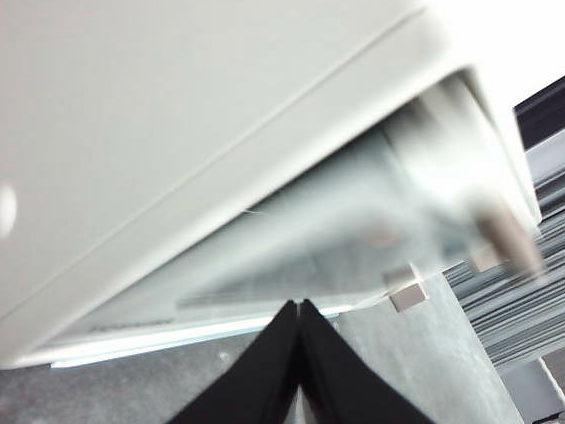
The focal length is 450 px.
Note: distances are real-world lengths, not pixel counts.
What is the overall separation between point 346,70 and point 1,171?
0.438 feet

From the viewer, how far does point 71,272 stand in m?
0.139

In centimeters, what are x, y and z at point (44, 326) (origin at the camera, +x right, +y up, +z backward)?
(-7.6, -3.6, -14.9)

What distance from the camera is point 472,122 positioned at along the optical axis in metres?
0.129

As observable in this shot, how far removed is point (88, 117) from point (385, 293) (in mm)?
326

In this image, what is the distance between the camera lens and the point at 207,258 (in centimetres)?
15.4

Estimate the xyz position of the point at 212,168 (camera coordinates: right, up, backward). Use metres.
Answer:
(-0.018, 0.011, -0.114)

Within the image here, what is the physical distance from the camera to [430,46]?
9.1 cm

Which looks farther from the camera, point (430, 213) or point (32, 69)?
point (430, 213)

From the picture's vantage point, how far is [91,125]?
14.2cm

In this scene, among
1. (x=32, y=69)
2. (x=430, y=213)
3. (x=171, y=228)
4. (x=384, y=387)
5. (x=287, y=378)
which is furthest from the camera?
(x=430, y=213)

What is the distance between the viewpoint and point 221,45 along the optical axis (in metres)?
0.117

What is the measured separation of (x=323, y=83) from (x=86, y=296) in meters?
0.095

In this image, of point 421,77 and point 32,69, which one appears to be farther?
point 32,69

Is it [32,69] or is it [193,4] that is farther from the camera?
[32,69]

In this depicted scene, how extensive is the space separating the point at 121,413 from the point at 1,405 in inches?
2.16

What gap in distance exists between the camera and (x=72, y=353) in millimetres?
183

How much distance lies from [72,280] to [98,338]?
57mm

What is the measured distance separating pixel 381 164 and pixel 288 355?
64 mm

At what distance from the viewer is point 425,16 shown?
9.1cm

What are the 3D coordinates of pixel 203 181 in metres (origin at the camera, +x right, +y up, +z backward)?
(-0.020, 0.008, -0.116)

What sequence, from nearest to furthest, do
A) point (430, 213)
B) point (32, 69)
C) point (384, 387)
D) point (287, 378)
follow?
1. point (384, 387)
2. point (287, 378)
3. point (32, 69)
4. point (430, 213)

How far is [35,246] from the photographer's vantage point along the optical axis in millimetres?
149
